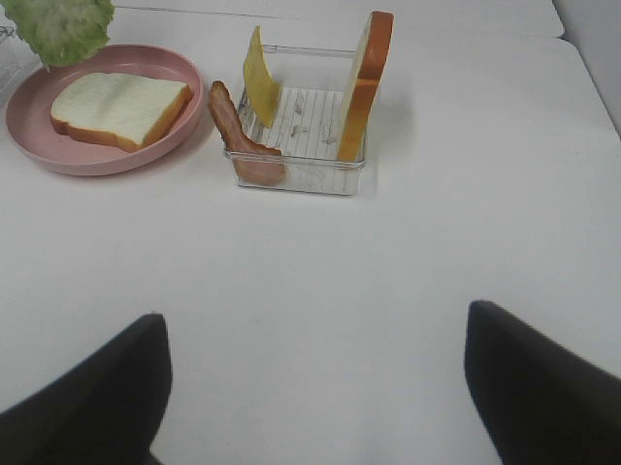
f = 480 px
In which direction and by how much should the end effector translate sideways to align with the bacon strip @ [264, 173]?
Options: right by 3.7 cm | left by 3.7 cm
left by 3.7 cm
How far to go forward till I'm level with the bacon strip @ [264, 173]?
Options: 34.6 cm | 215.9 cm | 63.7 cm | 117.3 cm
34.6 cm
